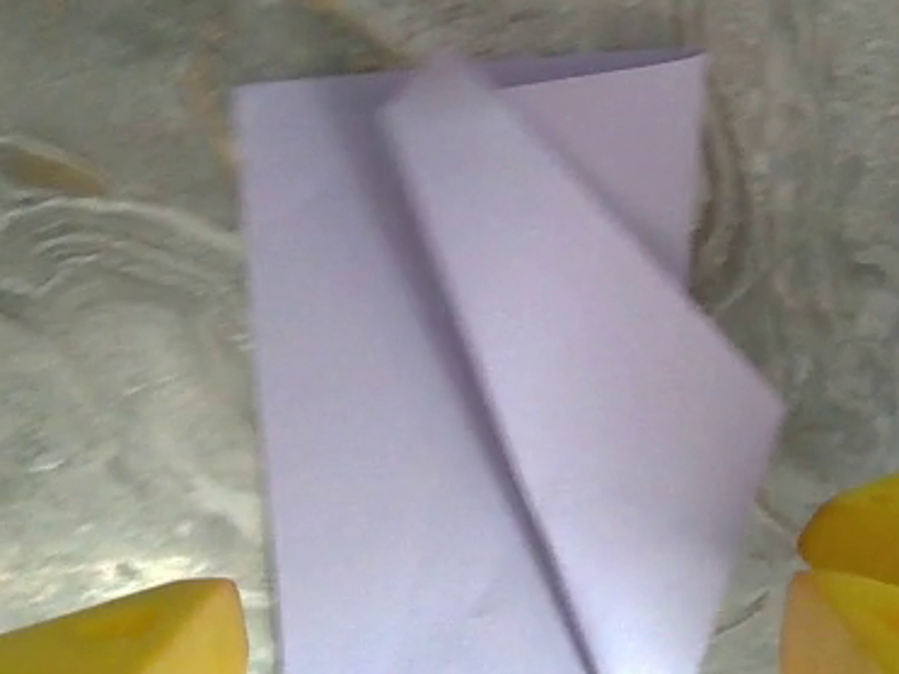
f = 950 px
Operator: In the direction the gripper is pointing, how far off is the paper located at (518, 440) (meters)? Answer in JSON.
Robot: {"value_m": 0.08}
